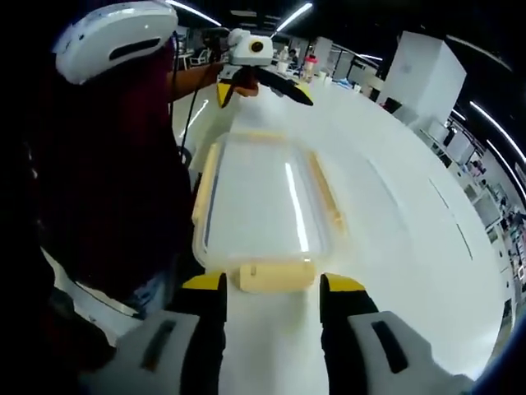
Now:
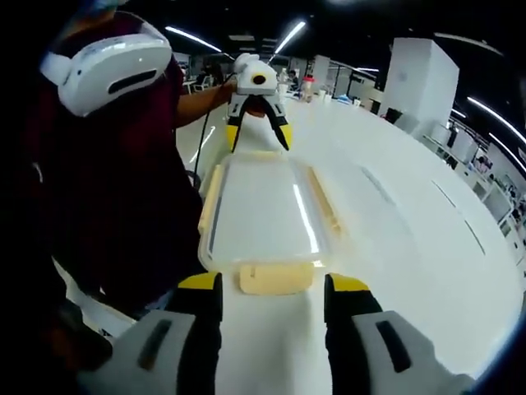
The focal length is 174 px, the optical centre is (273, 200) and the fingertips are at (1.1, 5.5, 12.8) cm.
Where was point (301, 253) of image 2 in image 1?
[296, 250]
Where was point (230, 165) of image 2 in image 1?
[226, 145]
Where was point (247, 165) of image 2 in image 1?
[245, 146]
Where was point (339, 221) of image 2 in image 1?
[342, 216]
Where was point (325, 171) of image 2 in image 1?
[327, 158]
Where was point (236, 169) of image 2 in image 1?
[232, 150]
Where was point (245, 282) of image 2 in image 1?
[244, 281]
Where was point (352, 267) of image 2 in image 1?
[349, 266]
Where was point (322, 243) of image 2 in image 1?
[322, 239]
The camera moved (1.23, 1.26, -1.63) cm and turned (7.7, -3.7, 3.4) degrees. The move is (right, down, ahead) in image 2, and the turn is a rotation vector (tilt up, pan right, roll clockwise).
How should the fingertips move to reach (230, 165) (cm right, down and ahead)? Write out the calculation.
In image 1: (226, 145)
Lens distortion: small
With the camera's turn undone = (226, 145) rotated by (-7.7, 3.7, -3.4) degrees = (237, 173)
Shift in y = 173 - 165 = 8 px, too small to triangulate
Depth ≈ 28.4 cm
Right of the camera ≈ -7.3 cm
Down from the camera ≈ -5.9 cm
Offset = (right, down, depth) - fingertips = (-7.3, -5.9, 28.4) - (1.1, 5.5, 12.8) = (-8.4, -11.4, 15.6) cm
Would closing now pinch that exact spot? no
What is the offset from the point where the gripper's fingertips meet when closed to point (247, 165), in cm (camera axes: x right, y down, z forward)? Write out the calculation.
In image 1: (245, 146)
Lens distortion: small
With the camera's turn undone = (245, 146) rotated by (-7.7, 3.7, -3.4) degrees = (255, 172)
Shift in x = 255 - 247 = 8 px, too small to triangulate
Depth ≈ 28.9 cm
Right of the camera = (x - centre x) * depth / focal length = (247 - 273) * 28.9 / 174 = -4.3 cm
Down from the camera = (y - centre y) * depth / focal length = (165 - 200) * 28.9 / 174 = -5.8 cm
Offset = (right, down, depth) - fingertips = (-4.3, -5.8, 28.9) - (1.1, 5.5, 12.8) = (-5.4, -11.3, 16.1) cm
Would closing now pinch that exact spot? no
